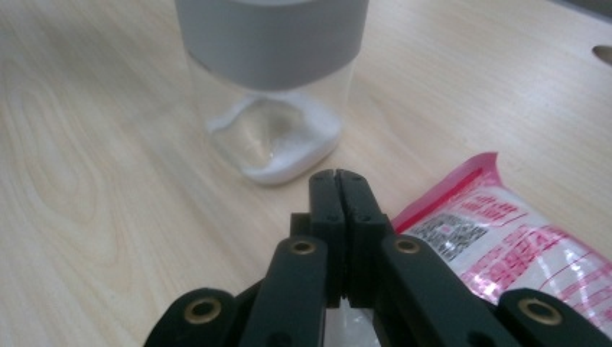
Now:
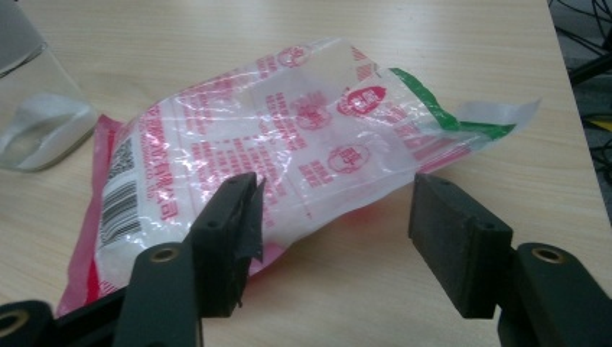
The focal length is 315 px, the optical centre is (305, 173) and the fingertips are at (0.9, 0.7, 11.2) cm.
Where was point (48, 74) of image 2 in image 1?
[336, 85]
